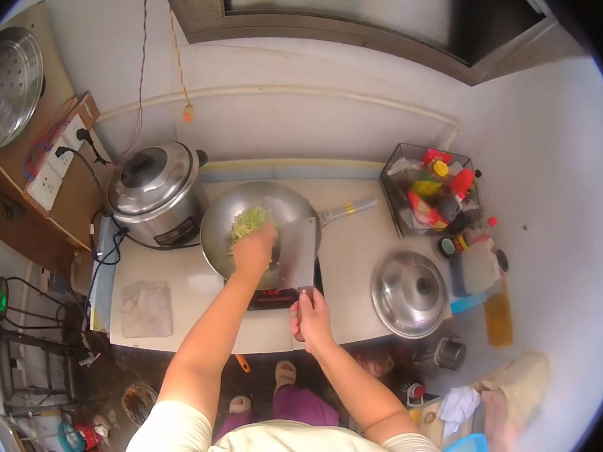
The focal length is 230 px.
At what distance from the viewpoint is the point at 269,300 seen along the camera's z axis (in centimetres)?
61.3

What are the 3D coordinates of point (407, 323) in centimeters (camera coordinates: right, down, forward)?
(36.5, 32.3, 67.9)

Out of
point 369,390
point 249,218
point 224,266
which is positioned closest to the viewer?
point 369,390

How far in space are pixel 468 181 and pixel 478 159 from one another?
0.183 meters

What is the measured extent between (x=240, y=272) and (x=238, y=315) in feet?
0.251

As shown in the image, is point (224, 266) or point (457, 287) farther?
point (457, 287)

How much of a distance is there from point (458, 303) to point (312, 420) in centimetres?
65.2

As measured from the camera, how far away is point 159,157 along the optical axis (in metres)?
0.490

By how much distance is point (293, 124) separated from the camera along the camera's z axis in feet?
2.515

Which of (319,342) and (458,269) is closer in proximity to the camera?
(319,342)

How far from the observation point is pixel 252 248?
1.312 feet

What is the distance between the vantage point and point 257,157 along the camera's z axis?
2.732 feet

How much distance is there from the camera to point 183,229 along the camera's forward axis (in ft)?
1.941

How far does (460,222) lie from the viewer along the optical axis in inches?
28.45

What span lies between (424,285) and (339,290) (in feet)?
1.010

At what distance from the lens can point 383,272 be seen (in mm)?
748

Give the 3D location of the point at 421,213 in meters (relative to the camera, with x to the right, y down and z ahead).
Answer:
(0.385, -0.044, 0.677)

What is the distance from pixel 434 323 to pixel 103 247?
1129mm

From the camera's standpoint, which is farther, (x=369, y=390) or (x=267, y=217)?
(x=267, y=217)

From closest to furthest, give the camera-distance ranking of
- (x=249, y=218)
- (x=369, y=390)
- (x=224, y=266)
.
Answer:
1. (x=369, y=390)
2. (x=224, y=266)
3. (x=249, y=218)

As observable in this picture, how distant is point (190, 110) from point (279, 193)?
13.29 inches

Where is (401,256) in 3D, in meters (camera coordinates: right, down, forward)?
(0.382, 0.112, 0.826)

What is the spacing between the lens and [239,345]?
0.653 meters
